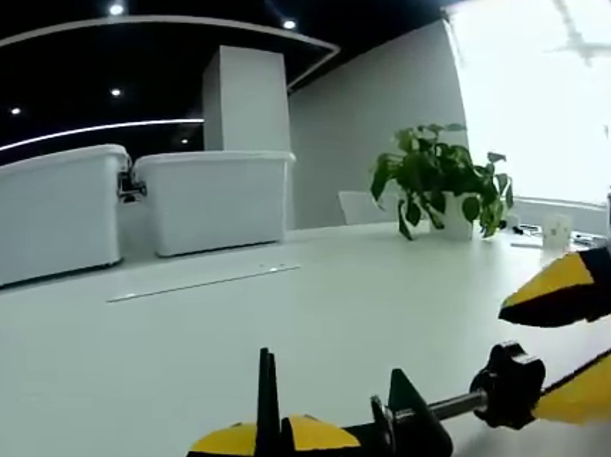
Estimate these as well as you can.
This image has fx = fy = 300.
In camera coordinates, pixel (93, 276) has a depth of 20 inches.
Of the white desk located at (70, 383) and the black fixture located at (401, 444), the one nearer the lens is the black fixture.
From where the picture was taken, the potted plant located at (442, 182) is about 28 inches away.
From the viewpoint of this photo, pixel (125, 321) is 10 inches away.
